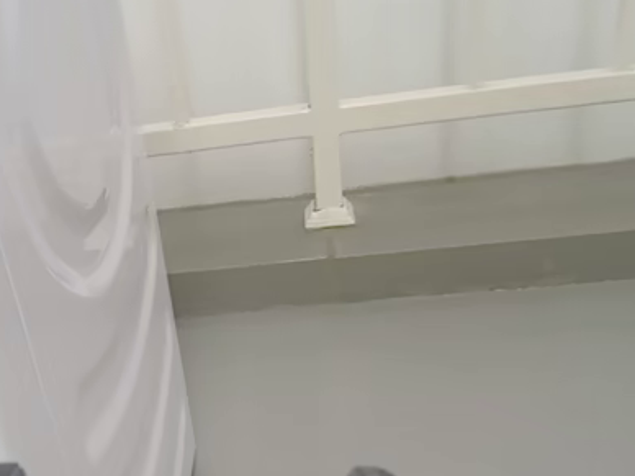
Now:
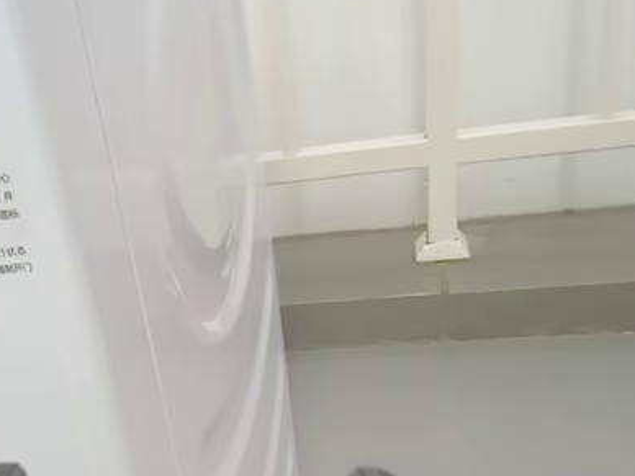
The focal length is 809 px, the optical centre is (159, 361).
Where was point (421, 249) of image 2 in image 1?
[309, 216]
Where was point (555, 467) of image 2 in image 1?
[432, 415]
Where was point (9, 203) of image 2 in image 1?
out of view
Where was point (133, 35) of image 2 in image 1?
out of view
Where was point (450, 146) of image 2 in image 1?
[333, 115]
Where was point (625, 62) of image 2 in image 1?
[495, 35]
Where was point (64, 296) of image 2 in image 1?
out of view
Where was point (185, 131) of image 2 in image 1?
[49, 93]
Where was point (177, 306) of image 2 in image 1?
[44, 260]
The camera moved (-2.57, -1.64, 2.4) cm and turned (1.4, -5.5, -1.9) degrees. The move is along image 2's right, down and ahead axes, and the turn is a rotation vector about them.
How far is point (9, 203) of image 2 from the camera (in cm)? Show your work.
In image 1: out of view, so can't triangulate
Depth by eye: about 27.5 cm
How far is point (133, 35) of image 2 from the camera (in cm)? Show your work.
In image 1: out of view, so can't triangulate
Depth by eye: about 33.5 cm
